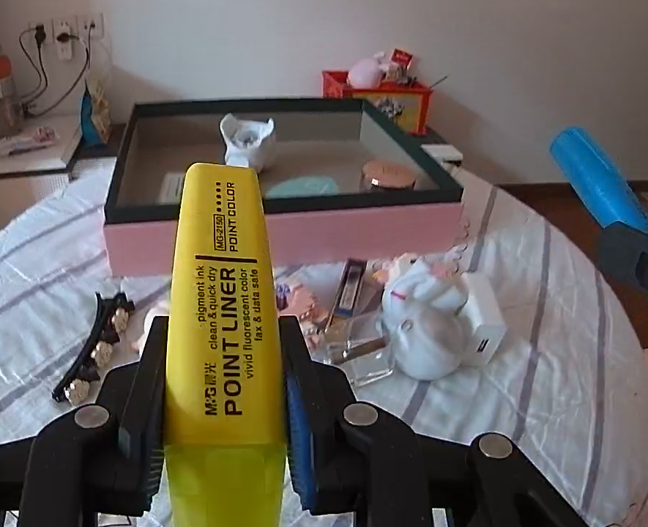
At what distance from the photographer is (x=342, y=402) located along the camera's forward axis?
8.9 cm

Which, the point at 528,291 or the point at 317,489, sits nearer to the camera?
the point at 317,489

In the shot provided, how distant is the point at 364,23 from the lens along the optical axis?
138.3cm

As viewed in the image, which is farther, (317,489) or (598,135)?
(598,135)

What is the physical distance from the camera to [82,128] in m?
1.132

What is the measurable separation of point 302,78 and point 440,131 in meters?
0.619

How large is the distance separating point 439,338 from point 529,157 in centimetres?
200.0

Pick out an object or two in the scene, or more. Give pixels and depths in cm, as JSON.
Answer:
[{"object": "box", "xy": [280, 229], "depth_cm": 32.0}]

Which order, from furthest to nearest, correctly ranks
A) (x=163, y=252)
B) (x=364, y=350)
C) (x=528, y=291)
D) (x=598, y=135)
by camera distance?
(x=598, y=135) > (x=528, y=291) > (x=163, y=252) > (x=364, y=350)

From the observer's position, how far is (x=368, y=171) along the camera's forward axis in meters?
0.359

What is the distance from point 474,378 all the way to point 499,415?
0.031 m

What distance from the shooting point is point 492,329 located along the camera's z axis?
26.3 centimetres

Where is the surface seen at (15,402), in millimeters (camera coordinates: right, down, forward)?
(-167, 85, 202)

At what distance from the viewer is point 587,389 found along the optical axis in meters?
0.262

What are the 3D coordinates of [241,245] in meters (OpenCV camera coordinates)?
(-0.018, -0.004, 0.097)

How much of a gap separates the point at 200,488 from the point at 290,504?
13.8 centimetres

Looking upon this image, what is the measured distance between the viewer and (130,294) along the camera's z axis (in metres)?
0.293

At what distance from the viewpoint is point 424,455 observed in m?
0.074
